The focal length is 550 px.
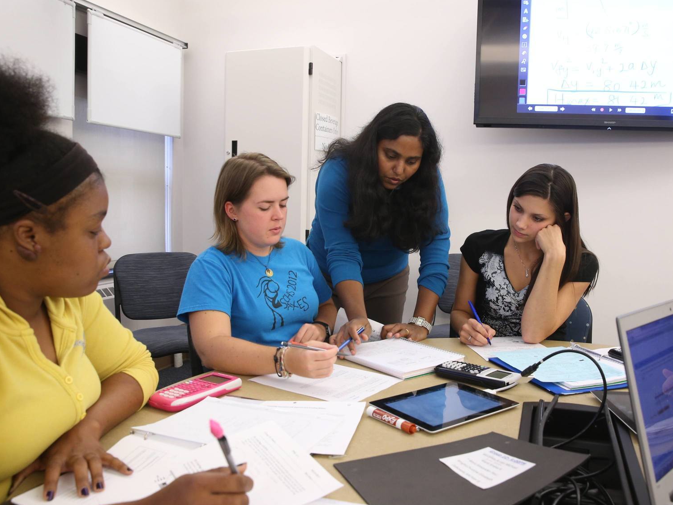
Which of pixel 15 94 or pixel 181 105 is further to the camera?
pixel 181 105

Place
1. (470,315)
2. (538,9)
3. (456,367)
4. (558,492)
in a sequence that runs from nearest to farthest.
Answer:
(558,492)
(456,367)
(470,315)
(538,9)

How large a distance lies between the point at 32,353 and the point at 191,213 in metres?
3.23

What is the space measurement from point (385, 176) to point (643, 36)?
69.7 inches

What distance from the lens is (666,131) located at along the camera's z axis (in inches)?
108

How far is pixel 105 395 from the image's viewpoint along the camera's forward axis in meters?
1.06

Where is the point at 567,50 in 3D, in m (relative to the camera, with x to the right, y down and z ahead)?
(1.19, -1.04, 2.77)

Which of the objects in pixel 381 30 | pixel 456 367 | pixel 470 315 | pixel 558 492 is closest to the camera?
pixel 558 492

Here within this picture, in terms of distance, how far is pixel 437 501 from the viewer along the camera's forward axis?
0.75 metres

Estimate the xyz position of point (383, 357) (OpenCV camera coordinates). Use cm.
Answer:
(12, 27, 144)

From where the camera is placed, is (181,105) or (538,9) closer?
(538,9)

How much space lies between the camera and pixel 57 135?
86 cm

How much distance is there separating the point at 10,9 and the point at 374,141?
2029 millimetres

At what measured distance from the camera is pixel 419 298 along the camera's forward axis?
1998 millimetres

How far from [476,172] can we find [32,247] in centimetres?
269

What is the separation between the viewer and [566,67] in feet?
9.11

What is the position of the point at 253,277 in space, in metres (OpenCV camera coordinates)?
(-0.23, 0.07, 1.55)

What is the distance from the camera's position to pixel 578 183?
296cm

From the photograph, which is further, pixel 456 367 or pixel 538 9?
pixel 538 9

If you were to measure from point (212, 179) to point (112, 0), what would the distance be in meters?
1.24

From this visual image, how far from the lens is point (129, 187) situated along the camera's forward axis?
12.1 ft

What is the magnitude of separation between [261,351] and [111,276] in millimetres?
2575

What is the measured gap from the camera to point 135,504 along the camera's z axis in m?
0.68
